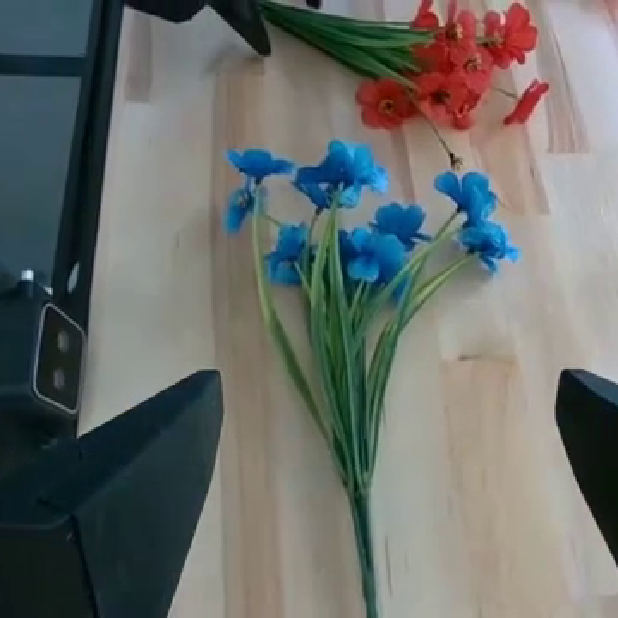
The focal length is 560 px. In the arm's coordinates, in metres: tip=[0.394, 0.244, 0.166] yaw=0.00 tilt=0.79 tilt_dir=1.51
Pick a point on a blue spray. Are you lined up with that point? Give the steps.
Blue spray: at (354, 241)
Spot straight below the gripper: (353, 491)
Offset right in the picture ≈ -0.001 m
Offset up in the picture ≈ 0.120 m
Picture right, in the arm's axes = (cos(yaw), sin(yaw)) = (cos(0.00), sin(0.00)) = (1.000, 0.000)
Picture up, in the arm's axes = (-sin(yaw), cos(yaw)) = (0.000, 1.000)
Move = offset right · picture right + offset up · picture up = -0.001 · (1.000, 0.000) + 0.120 · (0.000, 1.000) = (-0.001, 0.120) m
Goal = tip + move = (0.394, 0.244) + (-0.001, 0.120) = (0.393, 0.364) m
Distance to move = √((-0.001)² + 0.120²) = 0.120 m
Lined up (within 0.02 m)? 0.120 ≥ 0.02, so no
